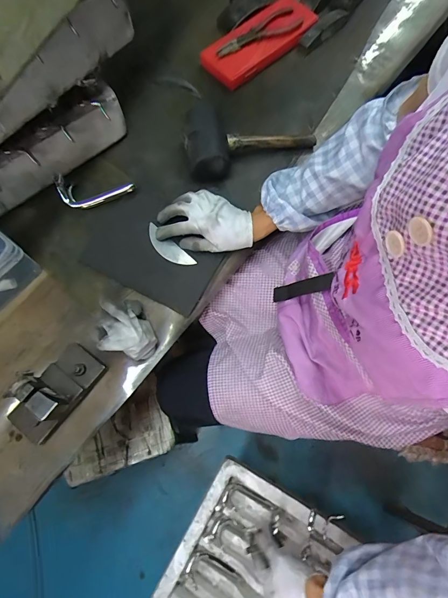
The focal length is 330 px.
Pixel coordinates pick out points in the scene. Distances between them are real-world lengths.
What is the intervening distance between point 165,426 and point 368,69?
0.933 m

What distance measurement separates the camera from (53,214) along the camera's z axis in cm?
57.4

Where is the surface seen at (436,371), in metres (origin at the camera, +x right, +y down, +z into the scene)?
(0.146, 0.050, 0.228)

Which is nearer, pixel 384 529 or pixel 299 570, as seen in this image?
pixel 299 570

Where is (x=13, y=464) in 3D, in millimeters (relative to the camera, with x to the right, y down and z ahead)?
(-288, 225, 453)

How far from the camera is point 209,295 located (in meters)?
0.549

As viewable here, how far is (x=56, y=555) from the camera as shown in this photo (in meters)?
1.117

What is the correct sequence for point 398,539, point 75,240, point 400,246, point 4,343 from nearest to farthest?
point 400,246 < point 4,343 < point 75,240 < point 398,539

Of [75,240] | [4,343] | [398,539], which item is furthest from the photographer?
[398,539]

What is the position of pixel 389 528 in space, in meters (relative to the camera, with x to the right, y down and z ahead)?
(0.508, 0.704, 1.017)

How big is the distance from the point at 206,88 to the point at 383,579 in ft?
2.652

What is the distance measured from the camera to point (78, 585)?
1.093m

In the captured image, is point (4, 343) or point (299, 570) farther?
point (4, 343)

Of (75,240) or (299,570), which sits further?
(75,240)

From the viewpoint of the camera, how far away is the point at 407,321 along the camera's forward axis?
24.2 centimetres

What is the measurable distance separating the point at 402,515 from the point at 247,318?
921 mm

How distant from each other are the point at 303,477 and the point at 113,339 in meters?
0.985

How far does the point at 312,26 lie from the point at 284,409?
31.20 inches

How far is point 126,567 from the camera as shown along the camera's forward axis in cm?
111.7

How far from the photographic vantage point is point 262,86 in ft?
2.284

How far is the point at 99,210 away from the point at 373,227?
47.5 cm

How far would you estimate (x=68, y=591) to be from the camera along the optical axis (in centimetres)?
109.1

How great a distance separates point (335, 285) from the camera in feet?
1.128
